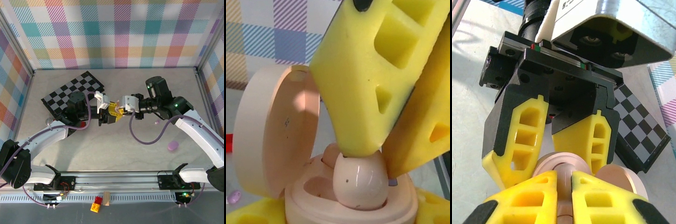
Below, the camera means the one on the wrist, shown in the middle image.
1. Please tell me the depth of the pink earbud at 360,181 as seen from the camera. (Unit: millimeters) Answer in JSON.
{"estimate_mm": 65}
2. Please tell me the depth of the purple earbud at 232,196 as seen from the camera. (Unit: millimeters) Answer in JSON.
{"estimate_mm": 375}
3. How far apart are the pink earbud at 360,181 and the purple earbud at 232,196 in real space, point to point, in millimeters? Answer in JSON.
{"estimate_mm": 378}
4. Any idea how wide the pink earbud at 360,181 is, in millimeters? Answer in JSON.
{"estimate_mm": 15}
